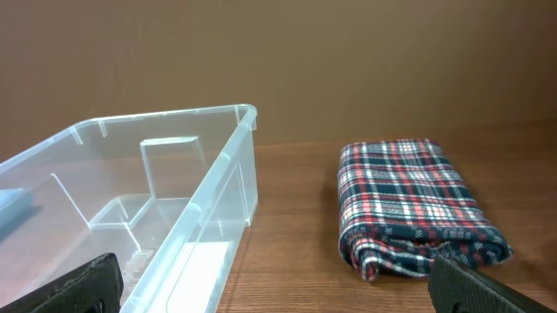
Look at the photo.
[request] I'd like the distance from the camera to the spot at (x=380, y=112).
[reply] 58.2 centimetres
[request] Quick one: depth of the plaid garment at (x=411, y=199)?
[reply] 34.2 centimetres
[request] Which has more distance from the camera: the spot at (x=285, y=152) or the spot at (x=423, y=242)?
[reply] the spot at (x=285, y=152)
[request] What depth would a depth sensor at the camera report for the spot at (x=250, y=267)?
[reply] 35.2 centimetres
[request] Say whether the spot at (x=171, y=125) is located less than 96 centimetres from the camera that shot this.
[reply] yes
